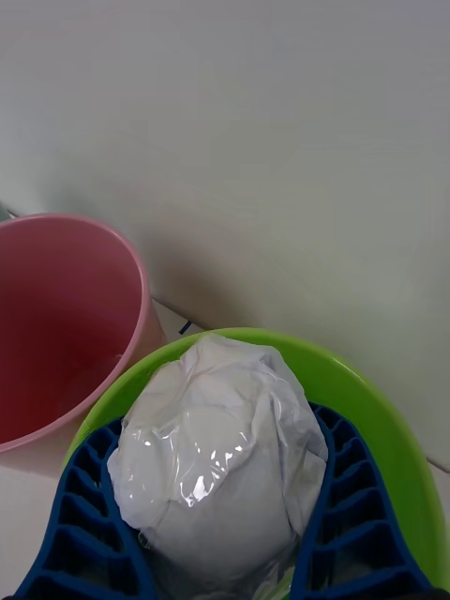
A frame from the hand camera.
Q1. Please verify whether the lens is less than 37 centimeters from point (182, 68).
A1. yes

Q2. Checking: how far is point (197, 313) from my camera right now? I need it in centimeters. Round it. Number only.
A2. 45

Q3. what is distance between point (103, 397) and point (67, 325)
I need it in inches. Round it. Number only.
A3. 8

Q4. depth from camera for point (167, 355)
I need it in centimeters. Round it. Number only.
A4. 20

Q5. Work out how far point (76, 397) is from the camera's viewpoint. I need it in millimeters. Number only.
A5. 400

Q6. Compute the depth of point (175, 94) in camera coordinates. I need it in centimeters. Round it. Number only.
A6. 24

